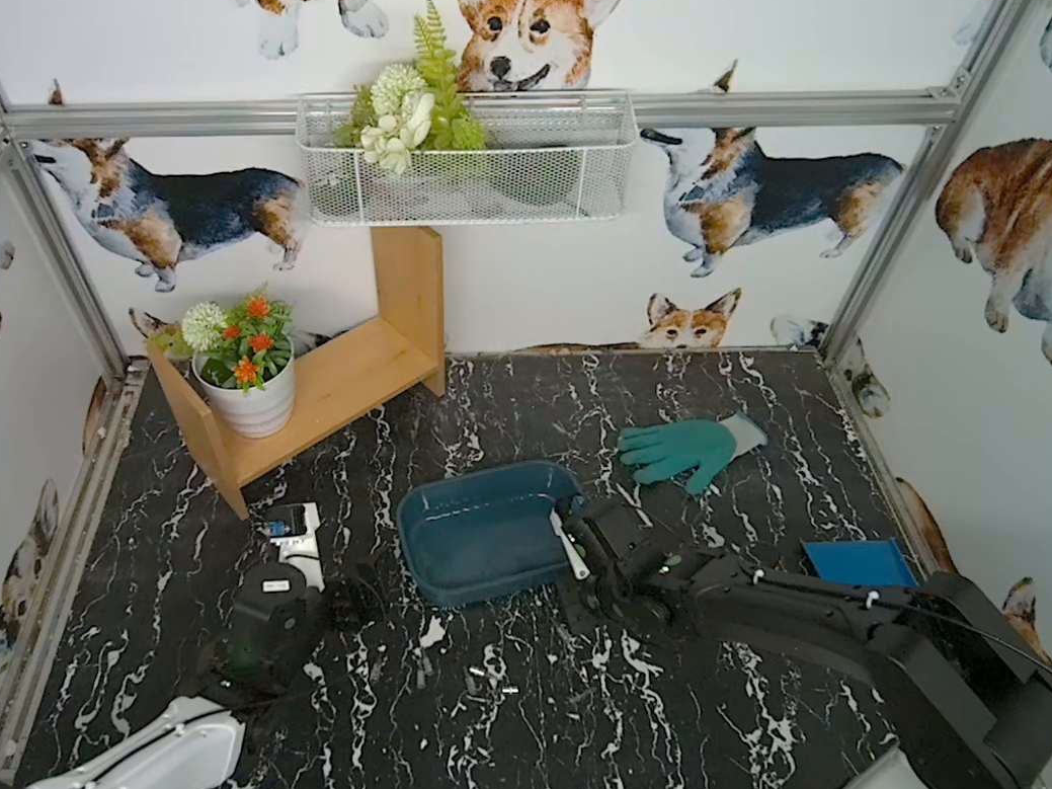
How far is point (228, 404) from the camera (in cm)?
97.9
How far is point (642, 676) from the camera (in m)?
0.901
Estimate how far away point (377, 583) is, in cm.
78.6
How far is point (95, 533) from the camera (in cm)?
103.9
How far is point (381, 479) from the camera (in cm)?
109.0
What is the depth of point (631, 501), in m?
1.062
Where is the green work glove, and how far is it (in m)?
(704, 451), 1.101 m
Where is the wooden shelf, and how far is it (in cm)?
(351, 371), 116.2 cm
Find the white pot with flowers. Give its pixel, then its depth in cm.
(242, 352), 94.4 cm
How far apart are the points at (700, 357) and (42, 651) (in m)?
1.050
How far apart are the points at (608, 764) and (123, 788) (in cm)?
54.0
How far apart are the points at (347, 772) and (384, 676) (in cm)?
11.3
